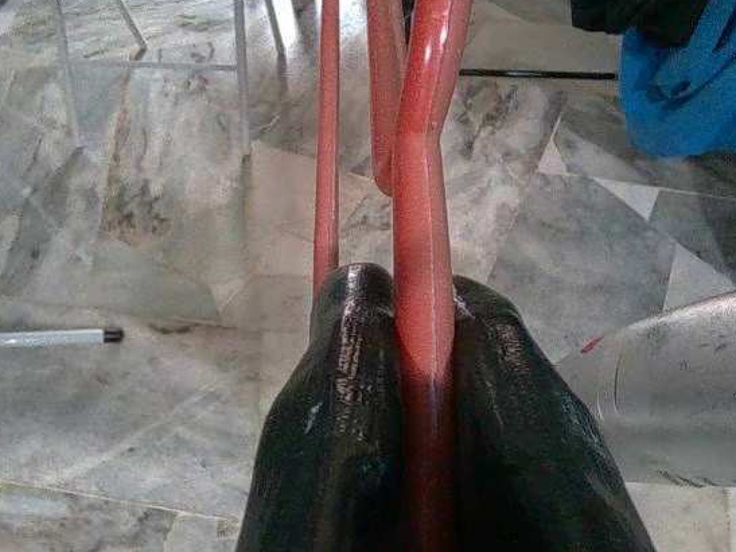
What distance is the spot at [209, 296] from the camera at? Use inches.
40.1
Tell me if the spot at [76, 86] is farther away than the spot at [728, 72]. Reply YES or NO.
YES
Where along the depth axis is the spot at [254, 238], counting from the camera? Use inches.
43.0
